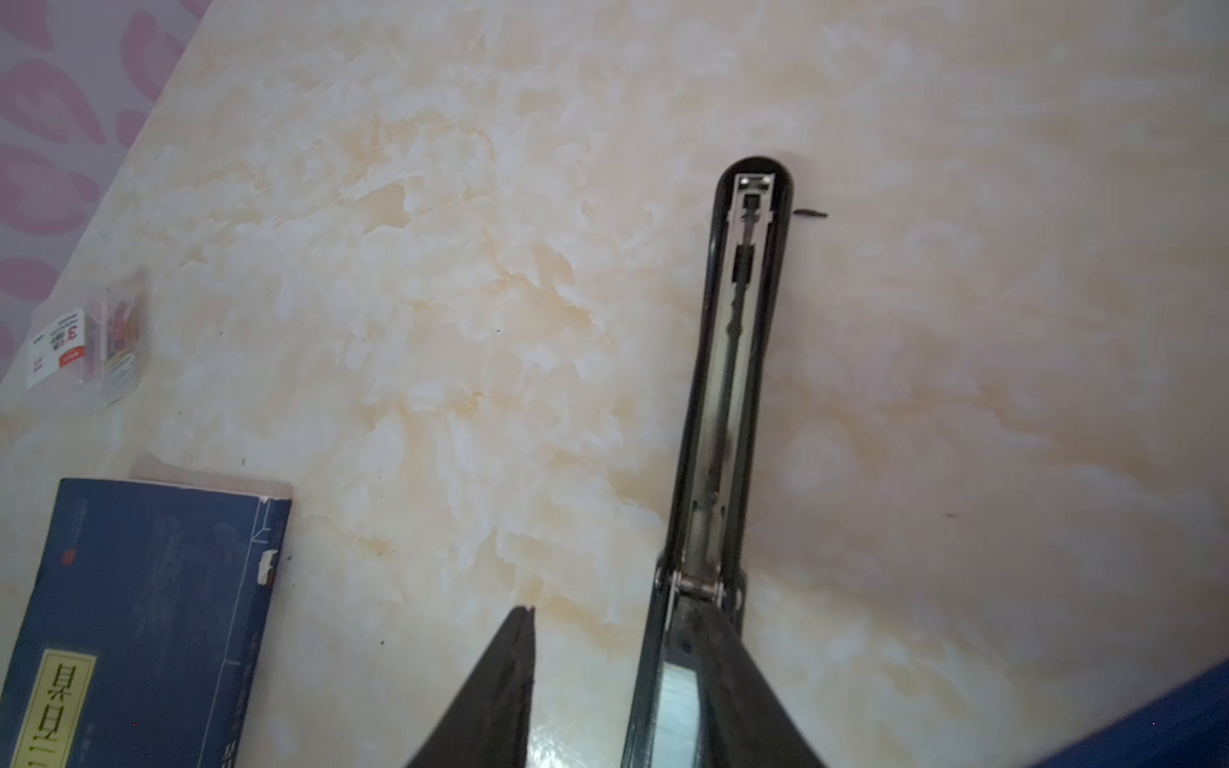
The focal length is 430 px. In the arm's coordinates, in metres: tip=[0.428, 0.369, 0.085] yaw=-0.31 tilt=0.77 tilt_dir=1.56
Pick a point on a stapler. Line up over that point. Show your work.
Stapler: at (725, 399)
Going straight down, the gripper lands at: (649, 590)
Offset right in the picture ≈ 0.028 m
Offset up in the picture ≈ 0.056 m
Picture right, in the arm's axes = (cos(yaw), sin(yaw)) = (cos(-0.31), sin(-0.31)) = (0.952, -0.305)
Picture up, in the arm's axes = (-sin(yaw), cos(yaw)) = (0.305, 0.952)
Move = offset right * picture right + offset up * picture up = 0.028 * (0.952, -0.305) + 0.056 * (0.305, 0.952) = (0.044, 0.045) m
Goal = tip + move = (0.428, 0.369) + (0.044, 0.045) = (0.472, 0.414) m
Distance to move = sqrt(0.044^2 + 0.045^2) = 0.063 m
Lined up before moving (within 0.02 m)? 0.063 >= 0.02, so no
